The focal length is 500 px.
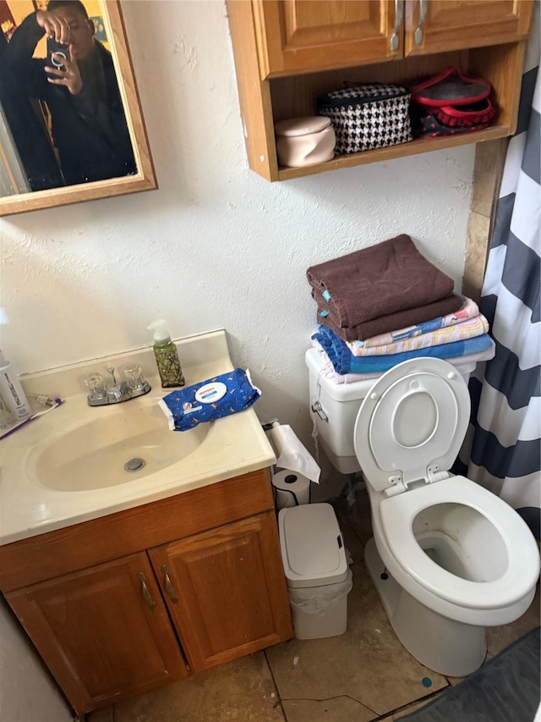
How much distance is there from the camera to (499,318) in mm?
1428

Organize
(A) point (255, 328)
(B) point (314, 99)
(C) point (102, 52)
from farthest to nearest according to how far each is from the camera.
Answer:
(A) point (255, 328)
(B) point (314, 99)
(C) point (102, 52)

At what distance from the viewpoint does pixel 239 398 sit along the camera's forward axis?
1165 mm

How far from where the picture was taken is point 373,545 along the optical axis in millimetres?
1639

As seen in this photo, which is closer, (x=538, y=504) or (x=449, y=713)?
(x=449, y=713)

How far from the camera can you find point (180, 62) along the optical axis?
1.06 metres

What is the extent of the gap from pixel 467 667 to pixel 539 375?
2.68 feet

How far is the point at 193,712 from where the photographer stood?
1.32 metres

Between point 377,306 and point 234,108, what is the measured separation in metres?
0.57

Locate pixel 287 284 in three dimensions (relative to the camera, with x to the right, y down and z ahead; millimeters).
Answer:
(48, -210, 1369)

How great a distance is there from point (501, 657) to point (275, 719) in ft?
2.09

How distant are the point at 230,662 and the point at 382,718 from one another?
43cm

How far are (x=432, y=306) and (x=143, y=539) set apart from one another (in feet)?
2.92

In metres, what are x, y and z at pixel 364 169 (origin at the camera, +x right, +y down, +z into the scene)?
(0.24, -0.49, 1.28)

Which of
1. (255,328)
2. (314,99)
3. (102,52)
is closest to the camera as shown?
(102,52)

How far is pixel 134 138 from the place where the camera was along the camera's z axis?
104 cm

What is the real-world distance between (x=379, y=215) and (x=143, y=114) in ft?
2.13

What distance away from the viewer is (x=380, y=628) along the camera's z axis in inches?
57.7

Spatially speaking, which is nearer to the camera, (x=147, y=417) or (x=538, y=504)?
(x=147, y=417)

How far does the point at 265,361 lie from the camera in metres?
1.46

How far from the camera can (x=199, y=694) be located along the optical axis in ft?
4.43

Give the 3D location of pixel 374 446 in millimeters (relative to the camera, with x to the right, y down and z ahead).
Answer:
(271, 223, 1296)
